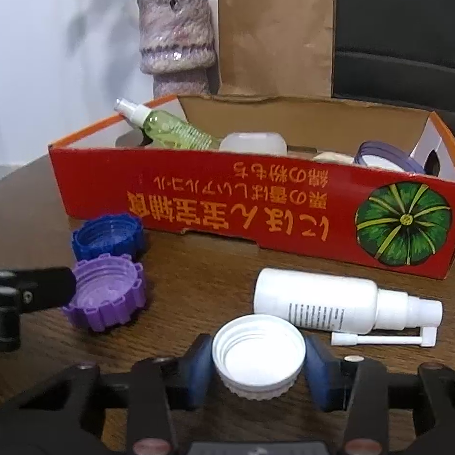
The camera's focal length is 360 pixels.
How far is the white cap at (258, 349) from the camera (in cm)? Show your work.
Actual span ≈ 3.8 cm
Edges: (258, 314), (258, 401)
Apparent span = 401 - 314 = 87 px
Depth = focal length × actual span / apparent span = 360 × 3.8 / 87 = 15.7 cm
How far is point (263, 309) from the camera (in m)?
0.179
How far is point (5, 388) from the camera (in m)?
0.150
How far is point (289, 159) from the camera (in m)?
0.206
